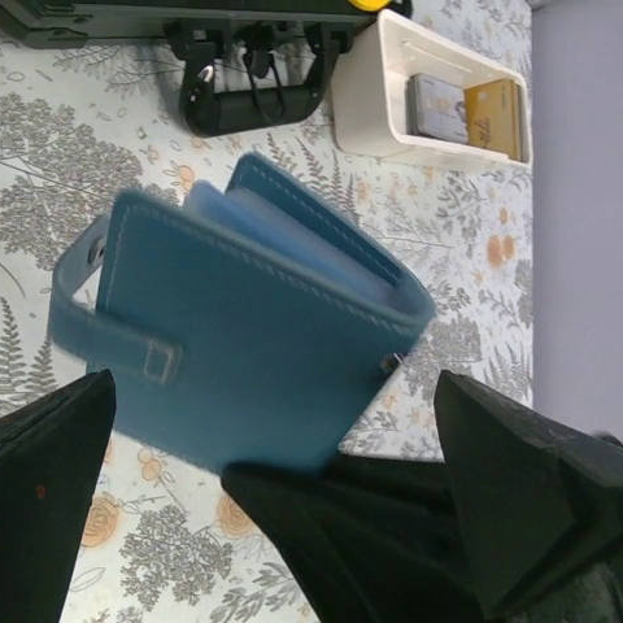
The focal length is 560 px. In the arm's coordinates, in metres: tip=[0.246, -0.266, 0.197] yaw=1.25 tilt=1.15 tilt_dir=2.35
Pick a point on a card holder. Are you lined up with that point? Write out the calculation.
Card holder: pixel (247, 347)
Where the gripper would land, going straight down: (242, 385)
Gap right in the picture ≈ -0.004 m
Gap up in the picture ≈ 0.010 m
Picture right, in the arm's axes = (cos(yaw), sin(yaw)) = (cos(1.25), sin(1.25)) = (0.315, 0.949)
Picture up, in the arm's axes = (-sin(yaw), cos(yaw)) = (-0.949, 0.315)
Move = gap right × picture right + gap up × picture up = -0.004 × (0.315, 0.949) + 0.010 × (-0.949, 0.315) = (-0.011, -0.001) m
Goal = tip + move = (0.246, -0.266) + (-0.011, -0.001) = (0.235, -0.267) m
Length of the move = √((-0.011)² + (-0.001)²) = 0.011 m
Lined up (within 0.02 m)? 0.011 < 0.02, so yes
